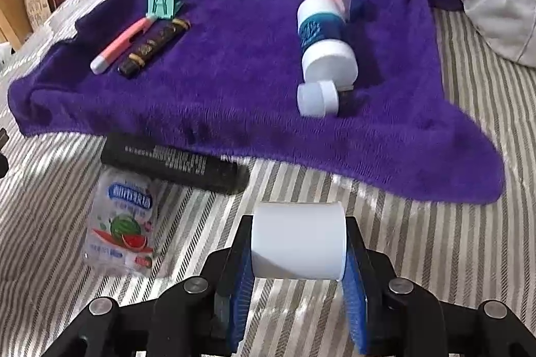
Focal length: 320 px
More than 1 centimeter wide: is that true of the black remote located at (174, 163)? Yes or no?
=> yes
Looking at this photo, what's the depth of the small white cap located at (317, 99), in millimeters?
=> approximately 188 millimeters
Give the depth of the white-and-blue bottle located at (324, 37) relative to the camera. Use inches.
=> approximately 7.7 inches
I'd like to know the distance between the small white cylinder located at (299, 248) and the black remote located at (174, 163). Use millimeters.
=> approximately 99 millimeters
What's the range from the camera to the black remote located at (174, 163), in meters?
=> approximately 0.165 meters
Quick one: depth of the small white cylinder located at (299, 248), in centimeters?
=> approximately 9.9 centimeters
